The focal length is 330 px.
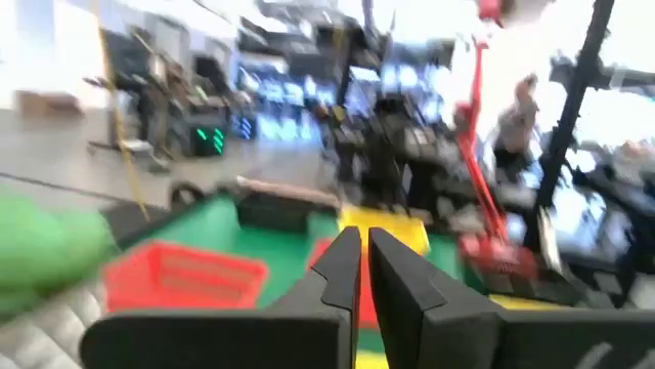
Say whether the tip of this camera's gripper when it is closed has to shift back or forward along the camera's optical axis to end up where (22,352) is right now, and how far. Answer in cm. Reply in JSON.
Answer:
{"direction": "forward", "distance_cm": 5.6}

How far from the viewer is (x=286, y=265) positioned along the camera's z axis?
52.4cm

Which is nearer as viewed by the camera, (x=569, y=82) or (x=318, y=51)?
(x=569, y=82)

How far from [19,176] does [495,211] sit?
3.976 meters

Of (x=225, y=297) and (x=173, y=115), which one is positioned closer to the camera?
(x=225, y=297)

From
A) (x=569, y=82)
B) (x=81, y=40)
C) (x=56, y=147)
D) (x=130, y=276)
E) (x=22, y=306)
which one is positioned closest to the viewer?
(x=22, y=306)

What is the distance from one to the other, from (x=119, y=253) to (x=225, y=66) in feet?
17.508

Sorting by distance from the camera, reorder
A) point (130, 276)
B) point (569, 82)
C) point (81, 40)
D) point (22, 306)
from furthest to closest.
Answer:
1. point (81, 40)
2. point (569, 82)
3. point (130, 276)
4. point (22, 306)

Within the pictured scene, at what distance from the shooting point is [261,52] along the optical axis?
531.5cm

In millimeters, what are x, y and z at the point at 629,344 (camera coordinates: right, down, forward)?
(32, 17, 35)

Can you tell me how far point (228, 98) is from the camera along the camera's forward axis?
5.378 meters

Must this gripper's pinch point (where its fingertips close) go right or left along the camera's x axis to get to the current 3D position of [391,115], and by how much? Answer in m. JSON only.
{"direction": "right", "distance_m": 0.100}

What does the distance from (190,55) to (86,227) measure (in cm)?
539.3

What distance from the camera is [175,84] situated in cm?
446.3

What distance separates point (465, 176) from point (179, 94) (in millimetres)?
4430

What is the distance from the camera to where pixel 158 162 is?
4.208 meters

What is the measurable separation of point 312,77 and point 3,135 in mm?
4237

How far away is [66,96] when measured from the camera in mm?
5001

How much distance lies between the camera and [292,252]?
0.572 m

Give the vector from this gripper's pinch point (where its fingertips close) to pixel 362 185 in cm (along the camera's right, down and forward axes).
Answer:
(6.3, -2.5, 63.4)

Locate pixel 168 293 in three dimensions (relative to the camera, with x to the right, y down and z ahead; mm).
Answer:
(-197, 129, 399)

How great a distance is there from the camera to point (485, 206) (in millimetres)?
663

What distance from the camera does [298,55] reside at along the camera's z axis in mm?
5377

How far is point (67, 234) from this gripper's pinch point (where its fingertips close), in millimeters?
203

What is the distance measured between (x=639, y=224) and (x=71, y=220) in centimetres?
98.9

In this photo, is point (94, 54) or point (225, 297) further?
point (94, 54)

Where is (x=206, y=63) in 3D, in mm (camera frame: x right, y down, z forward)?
(-1905, -1911, 5058)
